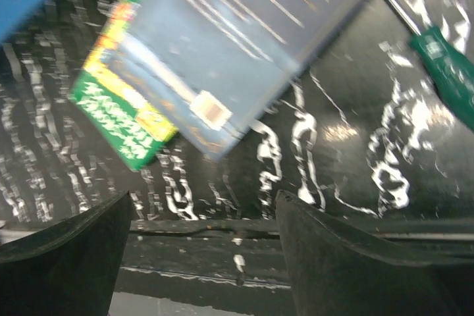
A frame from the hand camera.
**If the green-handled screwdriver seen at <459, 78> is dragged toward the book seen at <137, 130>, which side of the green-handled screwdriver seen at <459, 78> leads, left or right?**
left

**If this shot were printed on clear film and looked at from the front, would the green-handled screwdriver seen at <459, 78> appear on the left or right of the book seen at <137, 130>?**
right

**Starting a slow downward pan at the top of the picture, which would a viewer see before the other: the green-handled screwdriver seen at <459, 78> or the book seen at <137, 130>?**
the green-handled screwdriver

